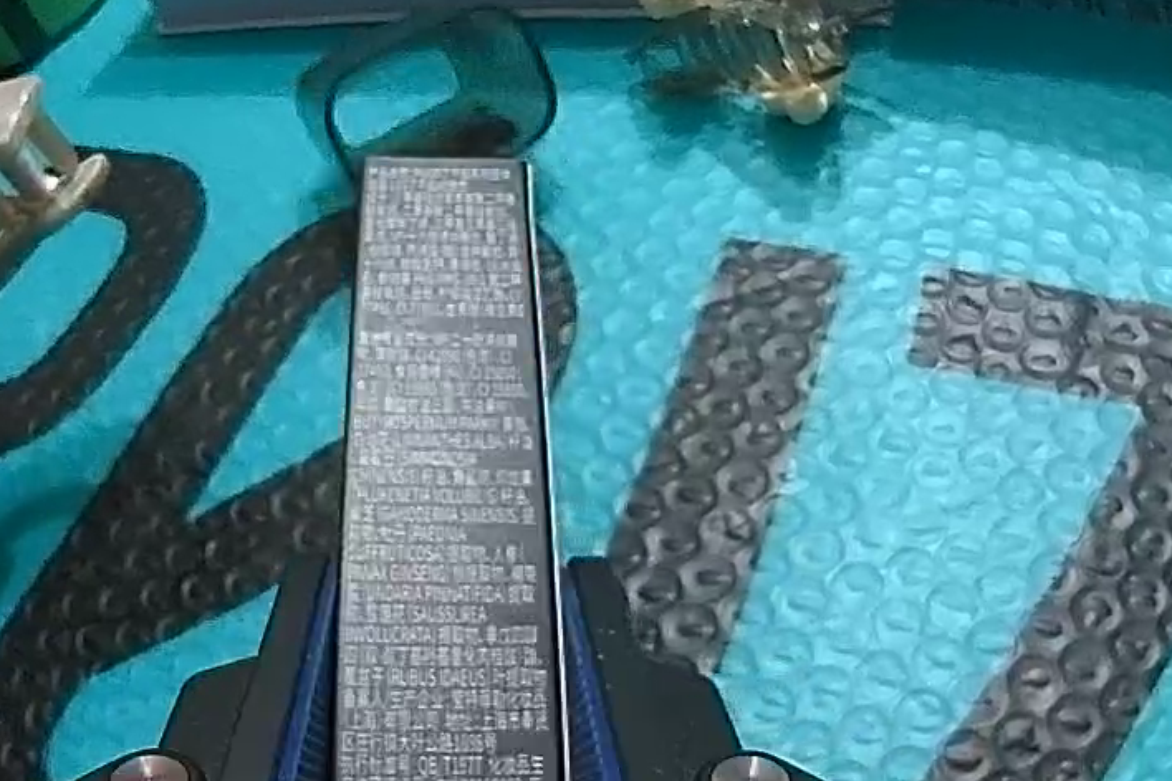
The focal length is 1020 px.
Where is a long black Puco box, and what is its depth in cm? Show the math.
Pixel: (452, 545)
Edges: (336, 595), (558, 598)
Size in pixels = √((558 - 336)² + (598 - 595)²) = 222 px
Actual size ≈ 2.5 cm
Distance = focal length · actual size / size in pixels = 1020 · 2.5 / 222 = 11.5 cm
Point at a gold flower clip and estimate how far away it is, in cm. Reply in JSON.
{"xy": [760, 20], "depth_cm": 19.0}
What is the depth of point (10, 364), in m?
0.232
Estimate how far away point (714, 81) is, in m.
0.216
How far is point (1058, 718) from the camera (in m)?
0.120
